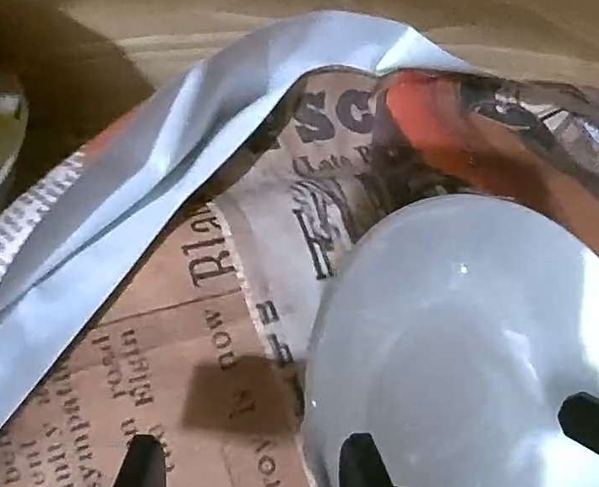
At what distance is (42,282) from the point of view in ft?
0.52

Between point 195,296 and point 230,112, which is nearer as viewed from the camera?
point 195,296

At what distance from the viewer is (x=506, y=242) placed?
178 mm

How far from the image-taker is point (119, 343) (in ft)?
0.54

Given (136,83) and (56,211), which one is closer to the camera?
(56,211)

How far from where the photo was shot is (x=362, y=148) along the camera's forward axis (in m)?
0.26

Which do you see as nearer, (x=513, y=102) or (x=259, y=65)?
(x=259, y=65)

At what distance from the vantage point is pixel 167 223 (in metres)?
0.19

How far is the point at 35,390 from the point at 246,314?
7.8 centimetres

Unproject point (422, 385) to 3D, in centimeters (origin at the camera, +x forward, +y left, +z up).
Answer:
(17.0, -4.3, -4.8)

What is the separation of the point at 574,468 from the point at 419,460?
0.219 feet

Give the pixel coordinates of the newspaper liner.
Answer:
(114, 443)

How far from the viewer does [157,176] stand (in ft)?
0.61

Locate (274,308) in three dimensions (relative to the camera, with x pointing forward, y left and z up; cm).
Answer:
(18.7, 0.9, -2.3)

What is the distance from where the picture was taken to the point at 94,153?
0.16 m

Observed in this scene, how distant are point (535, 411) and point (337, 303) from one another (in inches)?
3.90

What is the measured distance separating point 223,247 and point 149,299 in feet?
0.12

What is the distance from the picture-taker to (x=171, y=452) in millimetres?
151
